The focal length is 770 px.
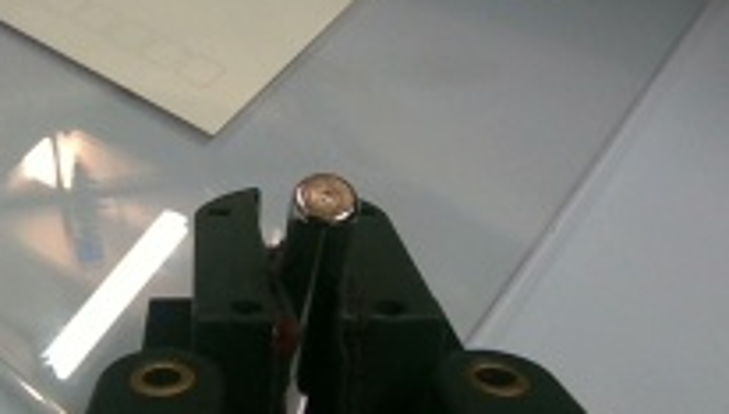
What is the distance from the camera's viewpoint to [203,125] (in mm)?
171

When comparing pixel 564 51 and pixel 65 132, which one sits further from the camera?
pixel 564 51

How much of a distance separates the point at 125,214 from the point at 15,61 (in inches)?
2.16

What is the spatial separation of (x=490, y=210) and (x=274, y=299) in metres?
0.092

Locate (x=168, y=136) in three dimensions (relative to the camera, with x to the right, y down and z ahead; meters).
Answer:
(-0.044, -0.016, 0.168)

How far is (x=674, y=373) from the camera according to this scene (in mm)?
155

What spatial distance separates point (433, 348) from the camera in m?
0.079

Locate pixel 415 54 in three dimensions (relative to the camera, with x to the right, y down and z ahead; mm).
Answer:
(12, -38, 201)

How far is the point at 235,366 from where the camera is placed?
7.7cm

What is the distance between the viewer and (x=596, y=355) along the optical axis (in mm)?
154

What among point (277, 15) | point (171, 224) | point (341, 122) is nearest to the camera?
point (171, 224)

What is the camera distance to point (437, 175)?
0.578ft

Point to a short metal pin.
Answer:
(320,203)

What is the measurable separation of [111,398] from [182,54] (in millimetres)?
132

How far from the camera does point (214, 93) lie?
0.178 metres

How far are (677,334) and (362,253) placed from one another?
94 mm

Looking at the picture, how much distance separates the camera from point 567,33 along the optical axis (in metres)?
0.219

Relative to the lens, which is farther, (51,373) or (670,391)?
(670,391)
